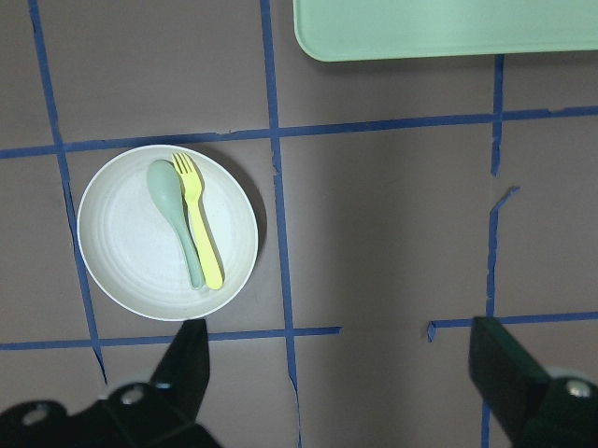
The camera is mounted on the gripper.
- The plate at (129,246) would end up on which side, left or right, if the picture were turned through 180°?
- Right.
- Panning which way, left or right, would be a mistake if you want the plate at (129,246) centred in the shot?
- Right.
